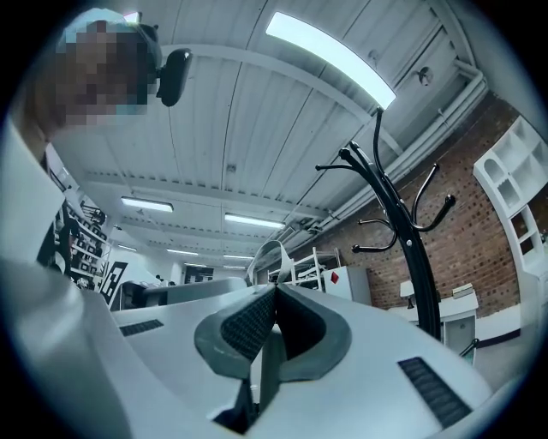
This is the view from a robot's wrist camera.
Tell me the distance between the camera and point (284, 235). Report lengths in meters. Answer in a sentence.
It's roughly 3.50 m from the lens.
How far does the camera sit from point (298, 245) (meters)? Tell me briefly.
Depth: 4.16 m.
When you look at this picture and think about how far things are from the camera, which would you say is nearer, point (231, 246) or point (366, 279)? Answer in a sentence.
It looks like point (366, 279) is nearer.
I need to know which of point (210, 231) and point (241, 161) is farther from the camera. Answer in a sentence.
The more distant is point (210, 231).
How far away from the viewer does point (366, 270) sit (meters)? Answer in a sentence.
Point (366, 270) sits about 1.91 m away.
